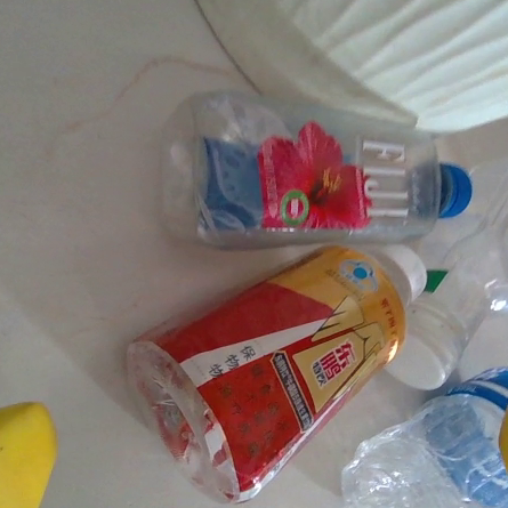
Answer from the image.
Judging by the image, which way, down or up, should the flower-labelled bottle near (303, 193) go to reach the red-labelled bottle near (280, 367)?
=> down
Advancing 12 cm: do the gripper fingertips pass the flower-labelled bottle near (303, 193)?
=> yes
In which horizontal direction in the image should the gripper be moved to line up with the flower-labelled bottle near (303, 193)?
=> right
